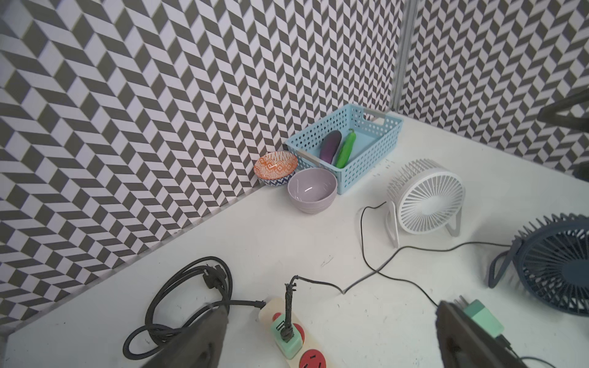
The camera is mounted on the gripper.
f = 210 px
between the point at (527, 239) and the point at (148, 82) which is further from camera
Answer in a sentence. Answer: The point at (148, 82) is the more distant one.
Ranking the point at (385, 56) and the point at (193, 215) by distance from the camera, which comes out farther? Answer in a sentence. Answer: It would be the point at (385, 56).
Is the point at (400, 19) farther from the camera than the point at (257, 112), or is it the other way around? Answer in a sentence. Answer: The point at (400, 19) is further.
Judging from the image, how far is the point at (193, 215) from the point at (148, 82)? Tell me briefly. Answer: Somewhere around 29.2 centimeters.
